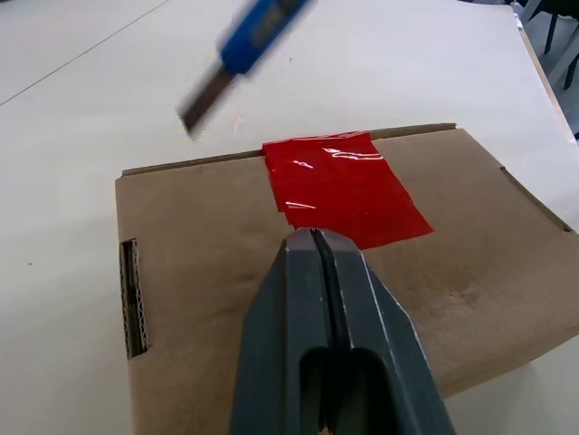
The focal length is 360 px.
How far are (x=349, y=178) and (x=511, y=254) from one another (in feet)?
0.198

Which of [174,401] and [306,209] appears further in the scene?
[306,209]

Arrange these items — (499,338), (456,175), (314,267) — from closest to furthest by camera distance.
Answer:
(314,267)
(499,338)
(456,175)

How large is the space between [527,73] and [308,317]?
1.289 feet

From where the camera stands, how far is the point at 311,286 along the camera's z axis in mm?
66

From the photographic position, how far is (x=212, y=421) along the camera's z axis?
7.6 centimetres

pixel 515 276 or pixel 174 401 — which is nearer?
pixel 174 401

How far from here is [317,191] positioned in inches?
5.13

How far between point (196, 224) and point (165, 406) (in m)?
0.055

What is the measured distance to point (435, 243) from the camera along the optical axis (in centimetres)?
11.8

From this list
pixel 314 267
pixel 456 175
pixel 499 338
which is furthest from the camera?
pixel 456 175

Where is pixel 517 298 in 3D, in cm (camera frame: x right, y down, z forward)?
(6.8, 2.4, 10.5)

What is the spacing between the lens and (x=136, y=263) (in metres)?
0.106

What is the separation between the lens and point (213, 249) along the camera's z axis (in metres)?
0.110

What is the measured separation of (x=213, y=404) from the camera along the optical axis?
0.079 metres

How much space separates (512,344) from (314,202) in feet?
0.238

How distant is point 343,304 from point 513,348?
2.53 inches

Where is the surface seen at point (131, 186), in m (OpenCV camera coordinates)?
(-0.056, -0.012, 0.127)

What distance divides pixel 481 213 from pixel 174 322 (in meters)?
0.110

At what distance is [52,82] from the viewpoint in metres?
0.282

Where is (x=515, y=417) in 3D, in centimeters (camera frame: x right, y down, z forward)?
(8.5, 7.5, 13.2)

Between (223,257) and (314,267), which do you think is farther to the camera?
(223,257)

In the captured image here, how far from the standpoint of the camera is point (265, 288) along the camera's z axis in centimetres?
7.0
